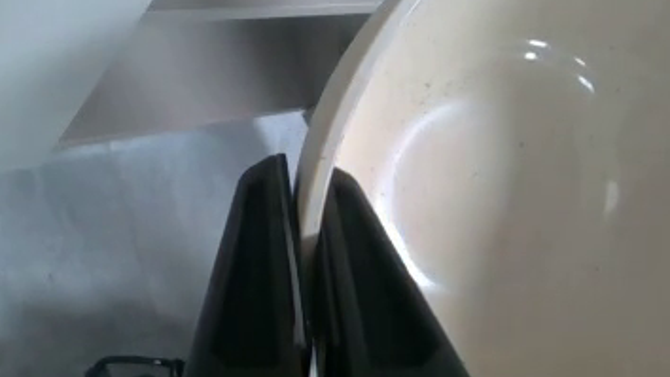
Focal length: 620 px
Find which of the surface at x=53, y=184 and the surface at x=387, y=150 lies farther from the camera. the surface at x=53, y=184
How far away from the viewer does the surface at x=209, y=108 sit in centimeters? approximately 77.4 cm
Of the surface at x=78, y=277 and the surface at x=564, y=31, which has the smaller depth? the surface at x=564, y=31
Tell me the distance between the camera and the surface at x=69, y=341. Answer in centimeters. approximately 71.8 cm
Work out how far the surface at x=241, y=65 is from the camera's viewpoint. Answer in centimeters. approximately 81.7 cm
